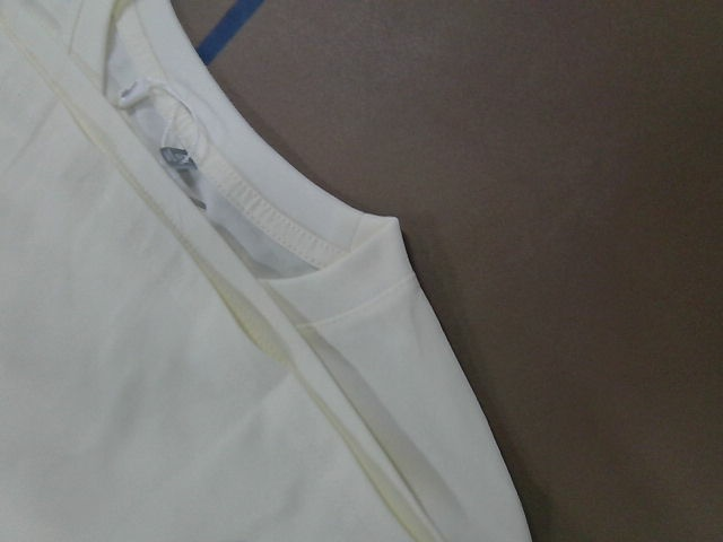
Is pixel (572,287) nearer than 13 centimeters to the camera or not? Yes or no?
No

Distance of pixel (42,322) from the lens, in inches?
9.4 inches

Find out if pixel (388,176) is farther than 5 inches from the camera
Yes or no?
Yes

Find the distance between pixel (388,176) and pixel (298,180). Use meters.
0.037 meters

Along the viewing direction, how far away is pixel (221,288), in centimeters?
21.9 centimeters

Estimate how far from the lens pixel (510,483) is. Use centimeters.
19.3 centimeters

